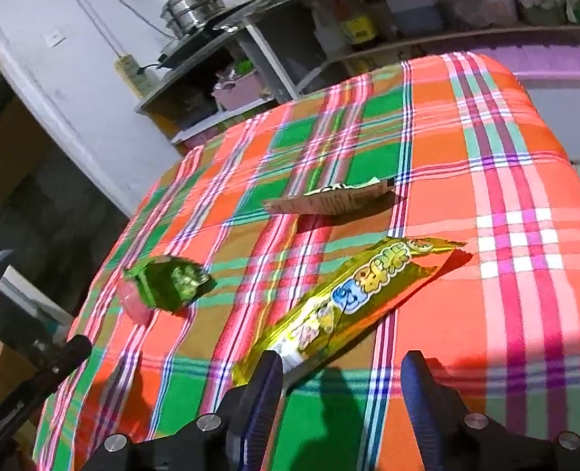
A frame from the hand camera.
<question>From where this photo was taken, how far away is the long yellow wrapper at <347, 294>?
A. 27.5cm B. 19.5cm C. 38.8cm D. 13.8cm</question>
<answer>D.</answer>
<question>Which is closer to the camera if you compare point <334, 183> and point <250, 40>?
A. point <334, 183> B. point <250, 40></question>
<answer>A.</answer>
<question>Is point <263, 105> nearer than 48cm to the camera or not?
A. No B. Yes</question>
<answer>A.</answer>
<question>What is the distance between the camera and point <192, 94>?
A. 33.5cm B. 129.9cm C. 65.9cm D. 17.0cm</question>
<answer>B.</answer>
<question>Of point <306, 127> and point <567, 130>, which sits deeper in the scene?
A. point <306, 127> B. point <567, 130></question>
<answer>B.</answer>
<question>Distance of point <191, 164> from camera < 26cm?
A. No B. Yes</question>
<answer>A.</answer>
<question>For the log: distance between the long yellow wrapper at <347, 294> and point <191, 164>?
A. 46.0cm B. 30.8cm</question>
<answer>A.</answer>
